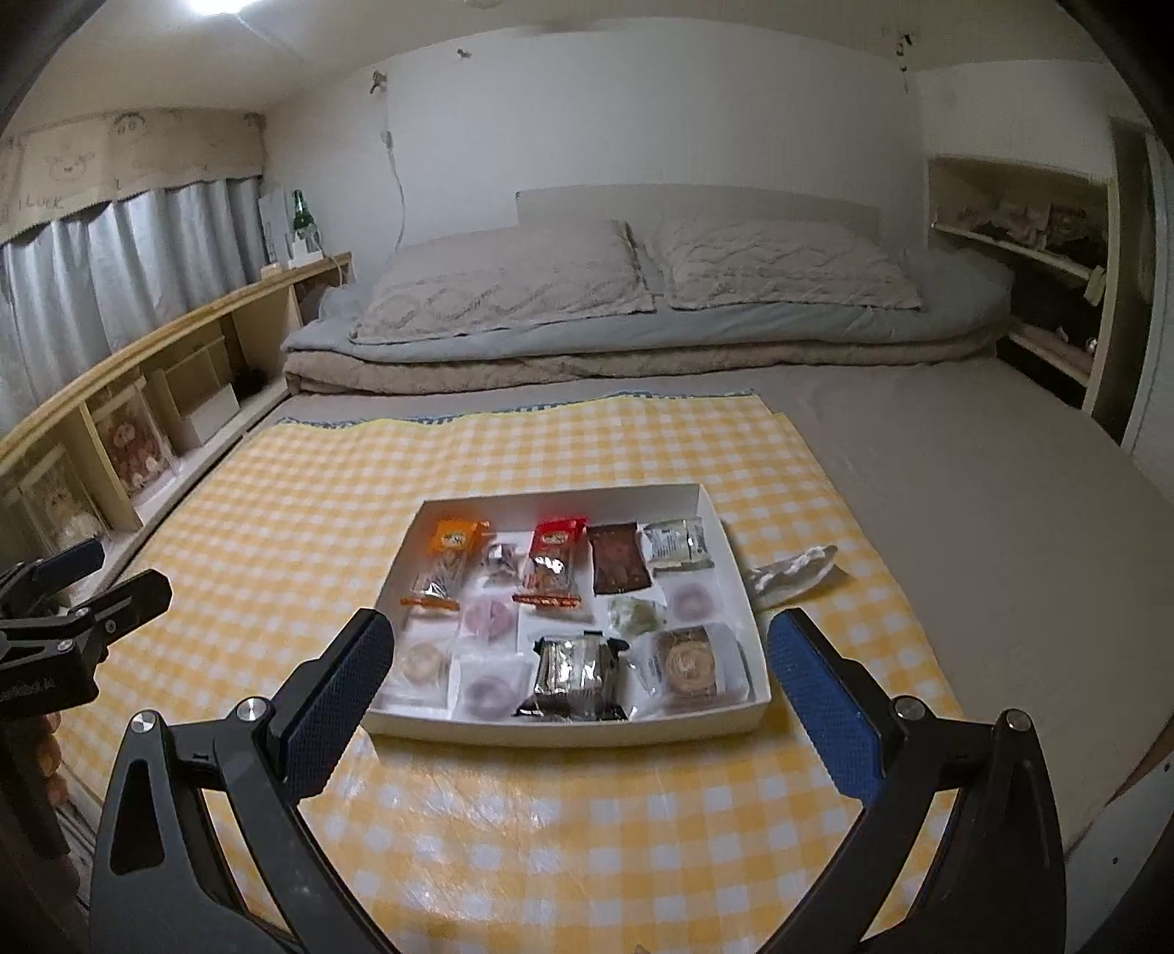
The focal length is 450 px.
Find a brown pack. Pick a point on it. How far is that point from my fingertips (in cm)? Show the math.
Where the fingertips would meet: pixel (580, 603), depth ≈ 12.9 cm
Brown pack: pixel (617, 558), depth ≈ 43.3 cm
Ahead = object depth - fingertip depth = 43.3 - 12.9 = 30.4 cm
Right of the fingertips ≈ 3.8 cm
Down from the fingertips ≈ 4.0 cm
Straight-line distance = √(ahead² + right² + down²) = √(30.4² + 3.8² + 4.0²) = 30.9 cm
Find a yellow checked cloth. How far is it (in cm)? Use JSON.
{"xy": [307, 514], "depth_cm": 55.3}
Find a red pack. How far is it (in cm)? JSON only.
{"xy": [553, 558], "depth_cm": 41.7}
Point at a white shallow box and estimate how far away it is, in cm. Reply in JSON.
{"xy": [574, 727], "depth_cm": 25.7}
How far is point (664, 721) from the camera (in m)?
0.253
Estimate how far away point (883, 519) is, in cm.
44.6
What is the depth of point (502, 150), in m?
1.020
